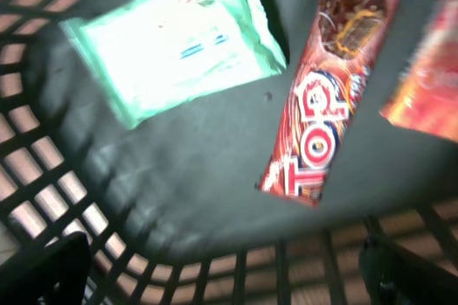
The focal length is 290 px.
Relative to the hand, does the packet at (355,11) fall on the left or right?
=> It's right for the packet at (355,11).
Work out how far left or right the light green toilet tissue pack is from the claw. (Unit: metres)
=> Should be 0.024 m to the left.
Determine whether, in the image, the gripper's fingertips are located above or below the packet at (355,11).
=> The gripper's fingertips appear below the packet at (355,11) in the image.
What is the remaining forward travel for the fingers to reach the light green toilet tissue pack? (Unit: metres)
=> 0.123 m or so.
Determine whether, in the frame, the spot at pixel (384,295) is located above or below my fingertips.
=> In the frame, the spot at pixel (384,295) is below the fingertips.
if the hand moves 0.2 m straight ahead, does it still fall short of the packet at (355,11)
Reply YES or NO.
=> NO
